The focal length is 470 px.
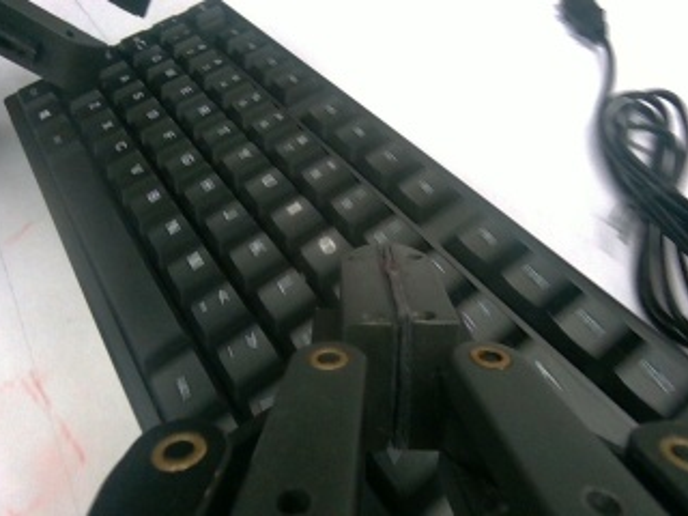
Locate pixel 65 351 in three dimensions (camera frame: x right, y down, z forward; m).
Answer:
(-0.098, 0.033, 0.162)

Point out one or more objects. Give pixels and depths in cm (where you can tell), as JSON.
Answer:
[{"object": "coiled cable", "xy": [669, 235]}, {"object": "keyboard", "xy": [207, 216], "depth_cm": 16.7}]

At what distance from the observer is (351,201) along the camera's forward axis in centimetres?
16.0

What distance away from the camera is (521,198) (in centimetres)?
18.3

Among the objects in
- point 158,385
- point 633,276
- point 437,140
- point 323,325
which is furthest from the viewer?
point 437,140

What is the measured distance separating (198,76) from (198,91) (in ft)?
0.045

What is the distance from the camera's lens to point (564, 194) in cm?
18.2

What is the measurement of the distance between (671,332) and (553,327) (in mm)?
42

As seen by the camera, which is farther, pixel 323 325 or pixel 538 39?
pixel 538 39

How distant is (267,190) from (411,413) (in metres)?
0.109

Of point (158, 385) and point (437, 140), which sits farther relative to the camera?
point (437, 140)

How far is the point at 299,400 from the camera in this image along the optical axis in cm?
6.2

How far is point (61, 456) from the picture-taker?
14.1 cm

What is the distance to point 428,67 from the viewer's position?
0.777 ft

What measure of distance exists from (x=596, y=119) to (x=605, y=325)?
0.389 ft

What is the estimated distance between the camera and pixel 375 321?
0.253 ft

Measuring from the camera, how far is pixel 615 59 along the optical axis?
22.7 cm

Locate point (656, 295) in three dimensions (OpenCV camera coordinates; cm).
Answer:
(10.0, 1.2, 14.9)
